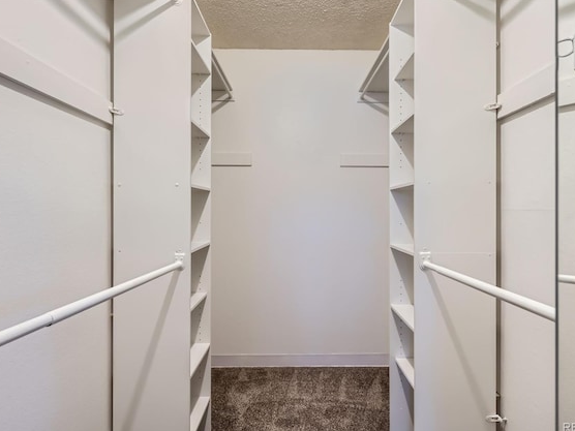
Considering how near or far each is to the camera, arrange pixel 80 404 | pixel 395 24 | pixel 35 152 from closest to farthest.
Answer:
pixel 35 152, pixel 80 404, pixel 395 24

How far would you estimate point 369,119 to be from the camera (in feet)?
7.06

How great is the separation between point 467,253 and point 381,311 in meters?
1.10

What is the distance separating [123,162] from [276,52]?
1501 mm

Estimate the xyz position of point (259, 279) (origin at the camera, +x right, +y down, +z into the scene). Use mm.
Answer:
(-212, 490, 2160)

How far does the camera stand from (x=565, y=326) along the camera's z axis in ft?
1.69

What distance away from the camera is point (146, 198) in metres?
1.25

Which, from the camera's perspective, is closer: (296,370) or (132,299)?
(132,299)

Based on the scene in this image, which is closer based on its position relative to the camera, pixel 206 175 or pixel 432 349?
pixel 432 349

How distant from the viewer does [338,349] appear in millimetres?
2129

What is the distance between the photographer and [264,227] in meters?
2.17

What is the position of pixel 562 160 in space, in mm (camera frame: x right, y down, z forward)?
(526, -105, 517)

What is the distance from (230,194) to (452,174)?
1.51 metres

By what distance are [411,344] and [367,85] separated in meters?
1.70

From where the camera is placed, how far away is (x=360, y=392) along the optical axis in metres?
1.83

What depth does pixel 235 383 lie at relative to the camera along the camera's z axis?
1955 millimetres

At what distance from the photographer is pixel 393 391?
1.38 m

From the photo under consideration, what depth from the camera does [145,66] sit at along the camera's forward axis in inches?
48.9

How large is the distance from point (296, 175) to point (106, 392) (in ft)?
5.37

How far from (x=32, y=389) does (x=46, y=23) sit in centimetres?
113

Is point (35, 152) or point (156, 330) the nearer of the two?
point (35, 152)

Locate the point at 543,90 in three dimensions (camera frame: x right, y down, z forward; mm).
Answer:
(887, -433, 938)

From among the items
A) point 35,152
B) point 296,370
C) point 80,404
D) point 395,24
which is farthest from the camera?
point 296,370
